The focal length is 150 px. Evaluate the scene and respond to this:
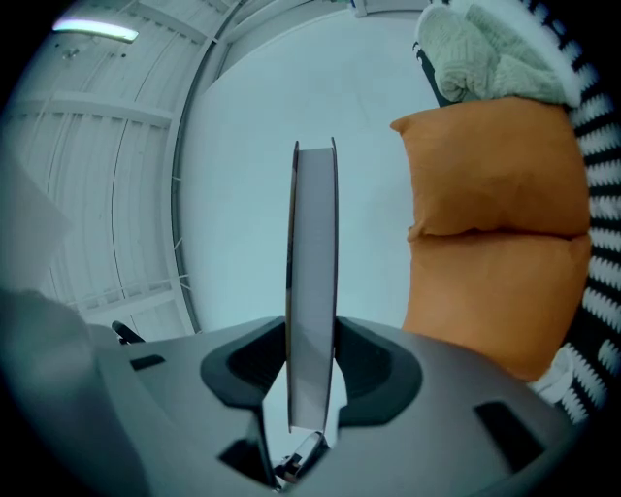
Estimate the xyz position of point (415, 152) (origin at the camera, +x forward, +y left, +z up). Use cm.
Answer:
(28.5, -26.0, 22.7)

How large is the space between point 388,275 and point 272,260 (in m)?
0.507

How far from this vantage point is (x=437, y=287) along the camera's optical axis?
0.316 m

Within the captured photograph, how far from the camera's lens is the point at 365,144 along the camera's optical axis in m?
0.439

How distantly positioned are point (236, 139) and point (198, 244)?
83.4cm

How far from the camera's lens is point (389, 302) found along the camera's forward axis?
1.572 feet

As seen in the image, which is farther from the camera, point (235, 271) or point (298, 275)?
point (235, 271)

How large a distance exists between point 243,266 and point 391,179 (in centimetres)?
82.6

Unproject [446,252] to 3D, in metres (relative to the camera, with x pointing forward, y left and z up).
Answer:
(0.293, -0.343, -0.022)

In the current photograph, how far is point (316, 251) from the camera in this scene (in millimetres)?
101

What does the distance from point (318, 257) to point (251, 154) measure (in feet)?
2.626

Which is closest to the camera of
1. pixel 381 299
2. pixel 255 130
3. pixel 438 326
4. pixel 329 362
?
pixel 329 362

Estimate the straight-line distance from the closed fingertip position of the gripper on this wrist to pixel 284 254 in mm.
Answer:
557

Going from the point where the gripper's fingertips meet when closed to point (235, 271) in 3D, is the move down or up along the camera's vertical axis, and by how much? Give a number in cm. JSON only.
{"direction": "down", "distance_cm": 11.4}

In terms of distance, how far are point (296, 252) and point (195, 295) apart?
166.7 centimetres

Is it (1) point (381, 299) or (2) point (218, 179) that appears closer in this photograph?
(1) point (381, 299)

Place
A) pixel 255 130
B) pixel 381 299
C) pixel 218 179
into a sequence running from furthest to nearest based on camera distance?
pixel 218 179, pixel 255 130, pixel 381 299

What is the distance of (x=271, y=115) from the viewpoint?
583 millimetres

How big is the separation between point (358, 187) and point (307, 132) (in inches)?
12.81

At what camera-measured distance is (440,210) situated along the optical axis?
252mm

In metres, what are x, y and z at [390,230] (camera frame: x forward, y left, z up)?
(0.452, -0.263, 0.045)

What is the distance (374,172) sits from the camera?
0.445 meters

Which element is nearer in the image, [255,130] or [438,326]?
[438,326]

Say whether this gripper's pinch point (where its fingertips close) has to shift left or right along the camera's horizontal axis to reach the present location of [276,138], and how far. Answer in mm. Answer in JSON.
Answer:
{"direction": "left", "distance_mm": 155}

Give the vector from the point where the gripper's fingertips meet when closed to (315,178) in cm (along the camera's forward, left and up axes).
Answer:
(0.0, -1.1, 10.3)

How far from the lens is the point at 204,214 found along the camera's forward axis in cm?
92.1

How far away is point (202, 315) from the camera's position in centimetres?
122.4
